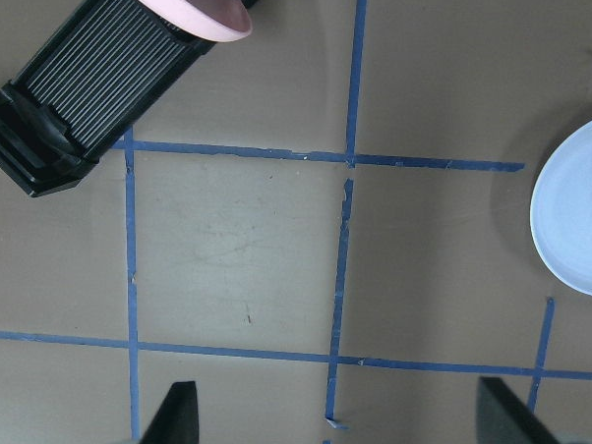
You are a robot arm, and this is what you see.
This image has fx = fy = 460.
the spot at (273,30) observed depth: 46 cm.
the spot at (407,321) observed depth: 52 cm.
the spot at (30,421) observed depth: 57 cm.
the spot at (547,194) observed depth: 48 cm.
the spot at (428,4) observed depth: 45 cm.
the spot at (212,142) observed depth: 49 cm.
